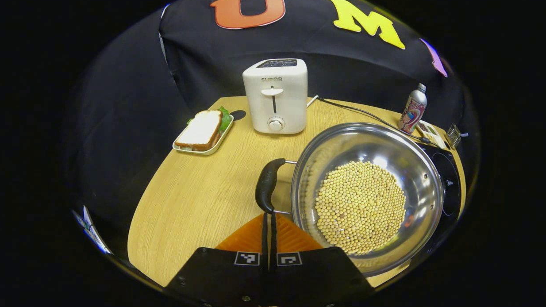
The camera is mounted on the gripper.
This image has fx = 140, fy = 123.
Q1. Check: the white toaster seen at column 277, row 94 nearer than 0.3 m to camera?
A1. yes

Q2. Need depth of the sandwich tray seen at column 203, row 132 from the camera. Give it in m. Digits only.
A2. 0.278

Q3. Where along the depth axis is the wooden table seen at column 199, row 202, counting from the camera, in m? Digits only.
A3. 0.207

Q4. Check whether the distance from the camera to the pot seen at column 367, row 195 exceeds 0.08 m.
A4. yes

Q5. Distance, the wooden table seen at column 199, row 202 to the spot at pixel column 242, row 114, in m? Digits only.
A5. 0.274

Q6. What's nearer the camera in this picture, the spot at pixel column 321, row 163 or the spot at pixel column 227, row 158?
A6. spot at pixel column 321, row 163

